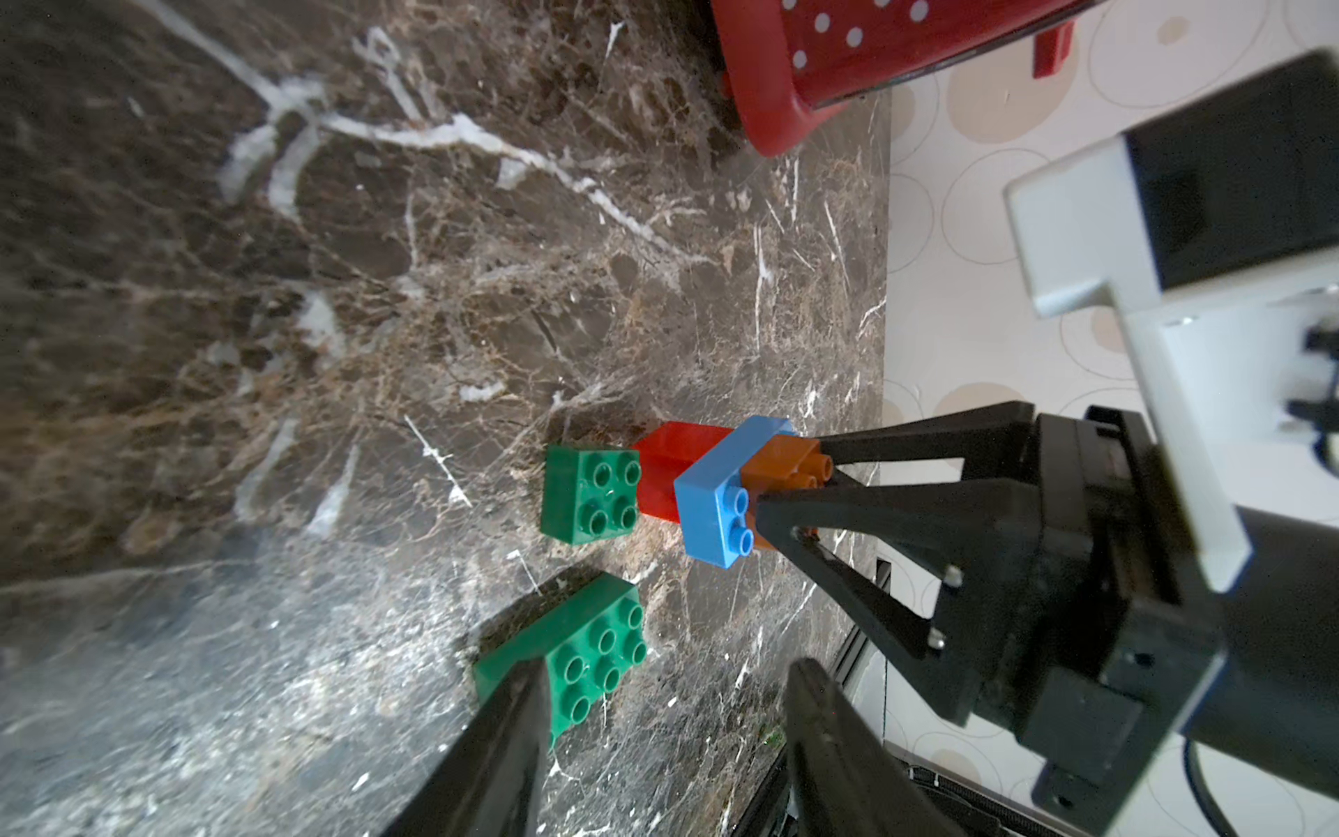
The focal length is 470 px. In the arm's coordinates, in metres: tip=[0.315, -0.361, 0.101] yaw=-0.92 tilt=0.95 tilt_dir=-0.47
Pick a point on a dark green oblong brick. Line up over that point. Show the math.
Dark green oblong brick: pixel (578, 656)
Spot straight below the gripper: (444, 568)
Gap right in the image ≈ 0.035 m
Gap up in the image ≈ -0.035 m
Image right, in the arm's axes = (cos(yaw), sin(yaw)) = (cos(-0.92), sin(-0.92)) = (0.606, -0.796)
Image up, in the arm's axes = (-sin(yaw), cos(yaw)) = (0.796, 0.606)
Move = gap right × image right + gap up × image up = 0.035 × (0.606, -0.796) + (-0.035) × (0.796, 0.606) = (-0.007, -0.049) m
Goal = tip + move = (0.315, -0.361) + (-0.007, -0.049) = (0.308, -0.410) m
Distance to move = √((-0.007)² + (-0.049)²) = 0.049 m
Lined up already (within 0.02 m)? 0.049 ≥ 0.02, so no
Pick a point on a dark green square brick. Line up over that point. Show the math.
Dark green square brick: pixel (589, 494)
Spot straight below the gripper: (444, 568)
Gap right in the image ≈ 0.044 m
Gap up in the image ≈ 0.017 m
Image right, in the arm's axes = (cos(yaw), sin(yaw)) = (cos(-0.92), sin(-0.92)) = (0.606, -0.796)
Image up, in the arm's axes = (-sin(yaw), cos(yaw)) = (0.796, 0.606)
Move = gap right × image right + gap up × image up = 0.044 × (0.606, -0.796) + 0.017 × (0.796, 0.606) = (0.040, -0.025) m
Goal = tip + move = (0.315, -0.361) + (0.040, -0.025) = (0.355, -0.386) m
Distance to move = √(0.040² + (-0.025)²) = 0.047 m
Lined up already (within 0.02 m)? 0.047 ≥ 0.02, so no
